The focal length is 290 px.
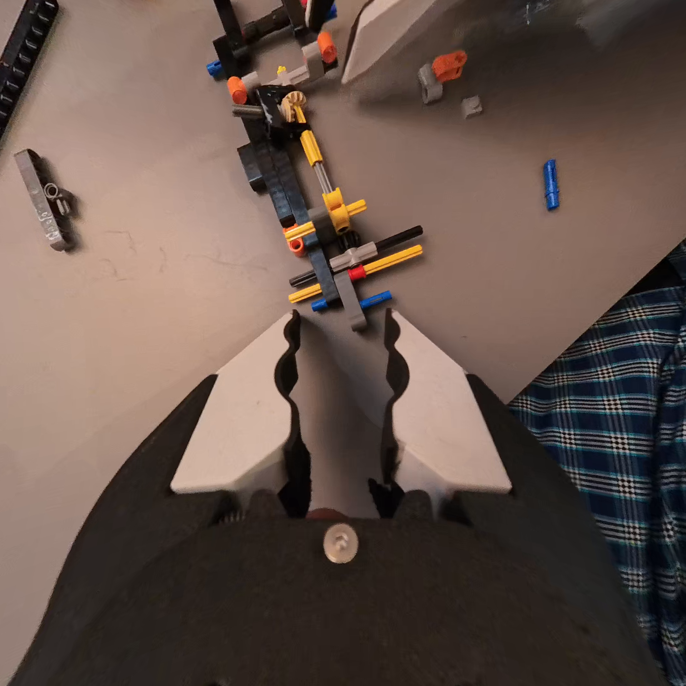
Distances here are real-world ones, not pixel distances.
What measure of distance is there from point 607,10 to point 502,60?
59 millimetres

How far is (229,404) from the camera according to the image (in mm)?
81

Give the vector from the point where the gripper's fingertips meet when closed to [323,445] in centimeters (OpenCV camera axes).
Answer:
(-1.1, 7.1, 0.4)

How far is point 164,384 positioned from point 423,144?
0.190 meters

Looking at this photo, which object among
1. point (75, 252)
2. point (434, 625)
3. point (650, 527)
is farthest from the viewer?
point (75, 252)

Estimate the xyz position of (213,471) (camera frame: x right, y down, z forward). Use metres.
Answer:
(-0.029, 0.029, 0.064)

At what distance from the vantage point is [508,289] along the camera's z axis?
0.153m

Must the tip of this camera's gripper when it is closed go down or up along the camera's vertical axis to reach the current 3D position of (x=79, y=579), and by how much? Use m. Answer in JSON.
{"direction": "down", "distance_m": 0.055}

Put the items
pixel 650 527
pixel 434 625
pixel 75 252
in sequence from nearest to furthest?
pixel 434 625 → pixel 650 527 → pixel 75 252

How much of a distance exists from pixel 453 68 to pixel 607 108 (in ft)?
0.275

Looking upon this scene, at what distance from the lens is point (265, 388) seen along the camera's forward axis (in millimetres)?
87

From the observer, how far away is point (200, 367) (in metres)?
0.157

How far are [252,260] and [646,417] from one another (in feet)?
0.723

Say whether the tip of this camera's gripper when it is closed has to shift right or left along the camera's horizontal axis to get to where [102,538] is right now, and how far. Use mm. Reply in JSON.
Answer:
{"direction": "left", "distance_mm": 45}

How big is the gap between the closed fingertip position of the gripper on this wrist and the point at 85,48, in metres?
0.203

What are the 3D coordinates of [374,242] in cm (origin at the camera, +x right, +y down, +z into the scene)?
(1.7, -5.4, 15.4)

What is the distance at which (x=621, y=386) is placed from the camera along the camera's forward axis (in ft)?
0.515

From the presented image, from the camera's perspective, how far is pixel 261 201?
0.156 meters

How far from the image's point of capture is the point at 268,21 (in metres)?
0.147

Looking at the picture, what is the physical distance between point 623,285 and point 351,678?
0.652 ft

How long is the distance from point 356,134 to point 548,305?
0.450 ft

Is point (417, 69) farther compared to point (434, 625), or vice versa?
point (417, 69)

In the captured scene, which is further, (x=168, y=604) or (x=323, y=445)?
(x=323, y=445)

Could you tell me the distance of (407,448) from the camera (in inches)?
2.71

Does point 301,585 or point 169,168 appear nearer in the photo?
point 301,585

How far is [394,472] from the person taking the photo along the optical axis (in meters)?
0.073

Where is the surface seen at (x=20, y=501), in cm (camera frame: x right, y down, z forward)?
(-17.8, 8.8, 15.9)
